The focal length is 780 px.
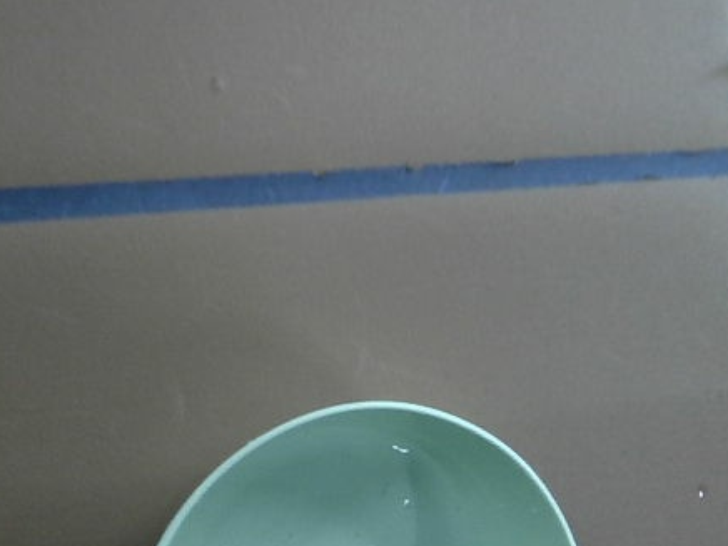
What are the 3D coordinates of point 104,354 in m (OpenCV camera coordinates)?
(-0.075, 0.024, 0.222)

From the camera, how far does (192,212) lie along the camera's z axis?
0.232 metres

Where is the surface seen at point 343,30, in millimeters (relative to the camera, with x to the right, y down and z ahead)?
(-7, -78, 248)

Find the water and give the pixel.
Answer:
(401,449)

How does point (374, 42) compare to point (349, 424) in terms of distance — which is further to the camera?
point (374, 42)

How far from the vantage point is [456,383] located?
0.833ft

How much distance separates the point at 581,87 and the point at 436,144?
0.059 metres

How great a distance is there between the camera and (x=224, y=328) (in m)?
0.233

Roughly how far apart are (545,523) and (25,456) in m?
0.152

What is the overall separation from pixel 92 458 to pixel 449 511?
0.107 meters

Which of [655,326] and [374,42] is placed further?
[655,326]

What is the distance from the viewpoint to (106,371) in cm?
22.2

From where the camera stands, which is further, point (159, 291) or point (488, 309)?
point (488, 309)

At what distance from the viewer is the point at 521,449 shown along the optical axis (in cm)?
25.9

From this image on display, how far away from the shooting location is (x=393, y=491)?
0.235 meters

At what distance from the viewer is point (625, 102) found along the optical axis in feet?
0.910

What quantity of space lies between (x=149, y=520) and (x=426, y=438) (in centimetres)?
8.5

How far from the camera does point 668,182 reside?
11.06 inches
